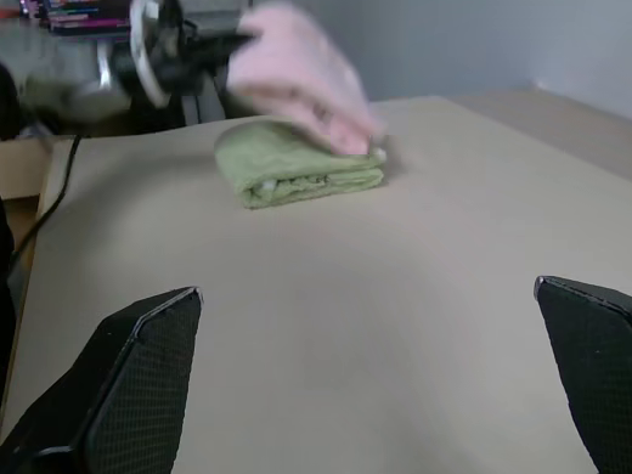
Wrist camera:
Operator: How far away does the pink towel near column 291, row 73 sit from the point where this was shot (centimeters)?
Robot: About 44 cm from the camera.
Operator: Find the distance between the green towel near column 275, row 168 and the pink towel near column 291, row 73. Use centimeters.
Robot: Approximately 9 cm.
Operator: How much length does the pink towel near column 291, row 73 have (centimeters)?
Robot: I'd say 16 cm.
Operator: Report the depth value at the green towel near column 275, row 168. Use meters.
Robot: The camera is 0.47 m from the green towel near column 275, row 168.
